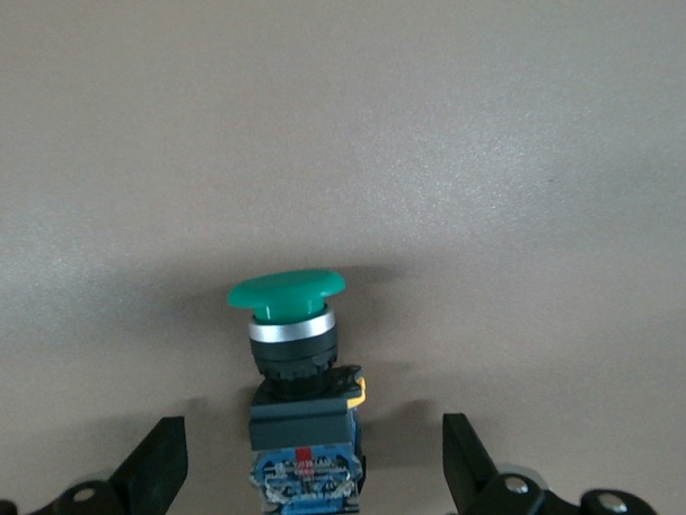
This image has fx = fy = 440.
Operator: How much larger is the depth of the spot at (93, 297) than that of the green button at (289, 330)?
[A] 53 millimetres
[B] 27 millimetres
Robot: B
Operator: Under 90 millimetres from the camera, the spot at (495, 193)?
[A] Yes
[B] No
Robot: B
Operator: Depth check: which is nearer the camera, the spot at (497, 505) or the spot at (385, 425)?
[A] the spot at (497, 505)
[B] the spot at (385, 425)
Robot: A
Operator: Is the camera more than 94 millimetres away from the spot at (360, 357)?
[A] Yes
[B] No
Robot: A
Operator: Tell me the distance from the camera to the spot at (260, 23).
[A] 162 millimetres
[B] 110 millimetres
Robot: A
Operator: The spot at (170, 134) is how far from the camera?
[A] 234 millimetres
[B] 333 millimetres
[C] 165 millimetres
Robot: C
